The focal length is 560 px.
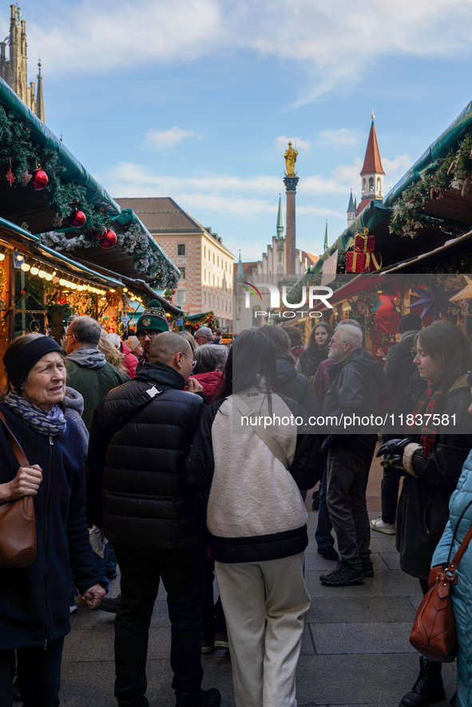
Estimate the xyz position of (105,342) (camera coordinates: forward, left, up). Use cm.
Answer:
(454, 106, 9)

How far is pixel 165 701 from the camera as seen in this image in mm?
2699

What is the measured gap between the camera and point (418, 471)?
2615 mm

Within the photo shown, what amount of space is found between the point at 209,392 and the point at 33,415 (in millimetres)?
1798

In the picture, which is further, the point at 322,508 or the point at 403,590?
the point at 322,508

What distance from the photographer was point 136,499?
256 cm

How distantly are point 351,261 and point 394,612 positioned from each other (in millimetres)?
4565

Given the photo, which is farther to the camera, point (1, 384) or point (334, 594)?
point (1, 384)

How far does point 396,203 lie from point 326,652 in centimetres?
405

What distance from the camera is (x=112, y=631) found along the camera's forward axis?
11.1ft

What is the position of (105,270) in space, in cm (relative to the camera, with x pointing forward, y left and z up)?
(1030, 241, 153)

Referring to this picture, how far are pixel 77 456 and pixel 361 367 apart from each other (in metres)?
2.27

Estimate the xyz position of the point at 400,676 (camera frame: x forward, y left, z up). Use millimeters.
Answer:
(2846, -843, -1655)

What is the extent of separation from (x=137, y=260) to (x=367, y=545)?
816cm

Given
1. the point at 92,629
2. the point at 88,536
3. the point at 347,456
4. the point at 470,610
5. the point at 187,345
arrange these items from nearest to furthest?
the point at 470,610, the point at 88,536, the point at 187,345, the point at 92,629, the point at 347,456

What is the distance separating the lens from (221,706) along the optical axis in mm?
2662

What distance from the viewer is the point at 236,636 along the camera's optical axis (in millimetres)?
2408

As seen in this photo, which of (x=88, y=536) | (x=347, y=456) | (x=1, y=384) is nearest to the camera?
(x=88, y=536)

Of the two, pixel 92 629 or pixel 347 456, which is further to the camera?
pixel 347 456

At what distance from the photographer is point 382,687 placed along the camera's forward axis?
9.02 ft

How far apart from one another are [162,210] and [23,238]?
55.1 meters

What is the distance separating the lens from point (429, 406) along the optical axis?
2.68m

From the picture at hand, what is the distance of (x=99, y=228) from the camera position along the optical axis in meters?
7.78
